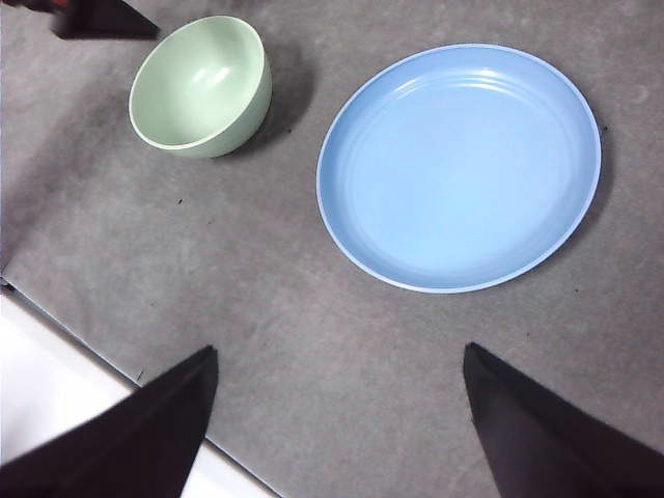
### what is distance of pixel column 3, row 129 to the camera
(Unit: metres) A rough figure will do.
I'd say 0.56 metres.

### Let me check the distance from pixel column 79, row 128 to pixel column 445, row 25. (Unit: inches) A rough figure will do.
About 16 inches, straight-line.

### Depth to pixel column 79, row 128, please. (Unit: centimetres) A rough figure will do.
Roughly 52 centimetres from the viewpoint.

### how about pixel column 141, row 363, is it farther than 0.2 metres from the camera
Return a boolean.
true

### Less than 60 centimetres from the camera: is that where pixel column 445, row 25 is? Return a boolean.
true

